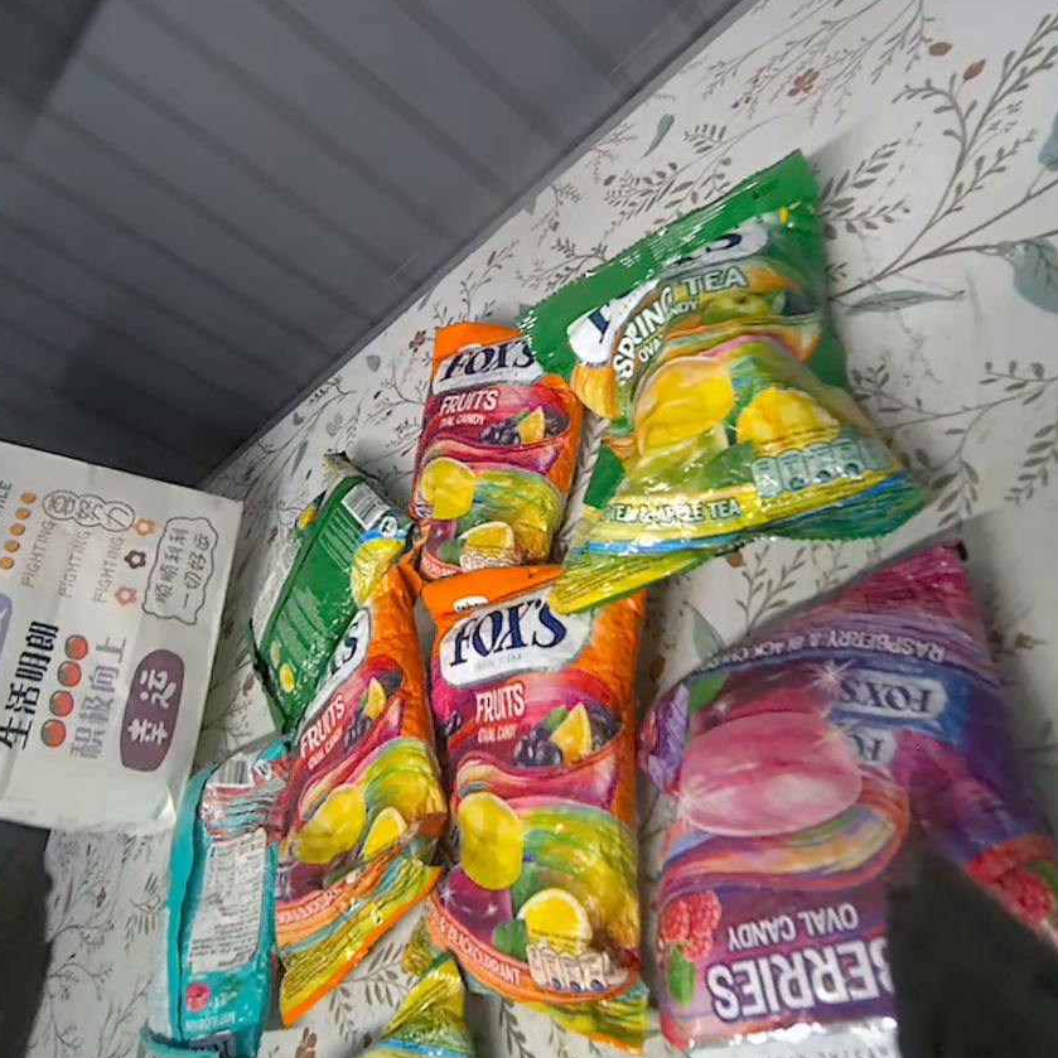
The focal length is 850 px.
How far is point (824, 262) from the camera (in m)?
0.341
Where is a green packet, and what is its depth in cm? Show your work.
Position in the image: (353, 530)
Edges: (268, 701), (375, 484)
Span in the image = sqrt((375 - 268)^2 + (701 - 484)^2) = 242 px
Real span ≈ 13.6 cm
Distance = focal length * real span / span in the image = 850 * 13.6 / 242 = 47.8 cm
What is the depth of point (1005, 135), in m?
0.311
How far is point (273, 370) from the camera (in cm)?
78.1
